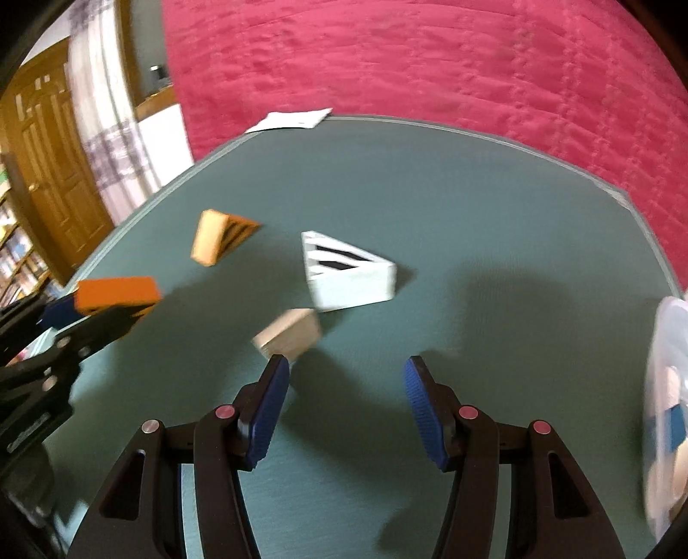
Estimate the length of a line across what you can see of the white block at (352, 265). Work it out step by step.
True size ≈ 4.3 cm
Endpoints: (305, 272), (388, 261)
Size in the image = √((388 - 305)² + (272 - 261)²) = 84 px
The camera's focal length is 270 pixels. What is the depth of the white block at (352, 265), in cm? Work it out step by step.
Depth = focal length · true size / size in the image = 270 · 4.3 / 84 = 13.8 cm
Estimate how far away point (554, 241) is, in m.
0.181
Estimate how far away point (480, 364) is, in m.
0.124
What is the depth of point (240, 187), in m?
0.270
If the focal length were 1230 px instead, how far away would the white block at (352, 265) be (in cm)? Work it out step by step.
Depth = focal length · true size / size in the image = 1230 · 4.3 / 84 = 63.0 cm
